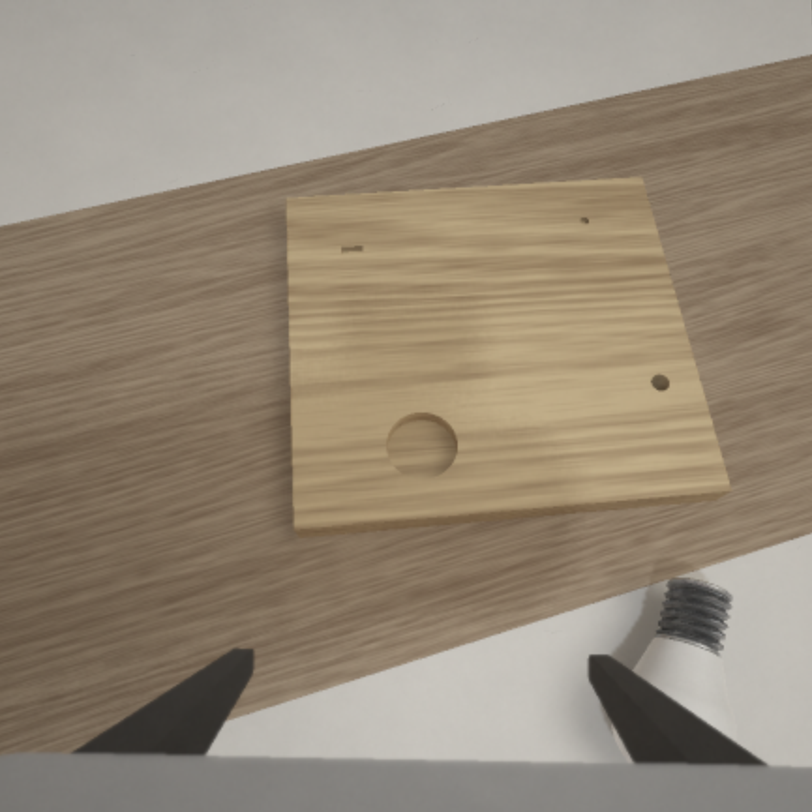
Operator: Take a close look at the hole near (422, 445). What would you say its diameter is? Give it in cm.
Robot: 3.3
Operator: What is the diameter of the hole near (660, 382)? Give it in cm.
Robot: 0.9
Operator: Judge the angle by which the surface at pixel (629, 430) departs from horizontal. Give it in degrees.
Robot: 0
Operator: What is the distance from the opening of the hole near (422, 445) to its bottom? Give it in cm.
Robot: 0.9
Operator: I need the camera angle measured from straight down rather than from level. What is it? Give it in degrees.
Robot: 25
